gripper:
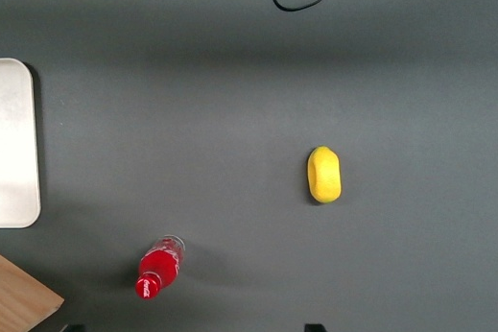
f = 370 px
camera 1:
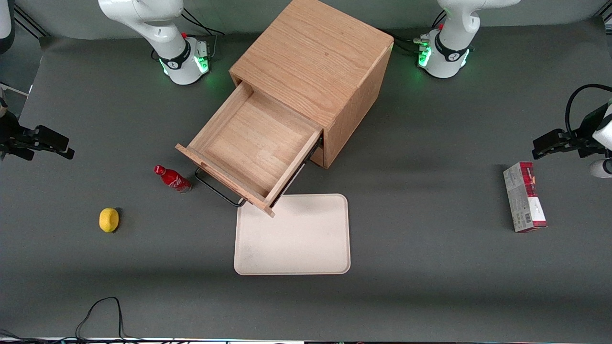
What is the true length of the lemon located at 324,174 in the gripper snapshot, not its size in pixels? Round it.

roughly 3 inches

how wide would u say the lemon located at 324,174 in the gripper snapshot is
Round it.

roughly 2 inches

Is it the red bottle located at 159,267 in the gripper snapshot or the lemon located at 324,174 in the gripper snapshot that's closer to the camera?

the red bottle

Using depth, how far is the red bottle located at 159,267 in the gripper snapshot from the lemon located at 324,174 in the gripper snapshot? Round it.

roughly 11 inches

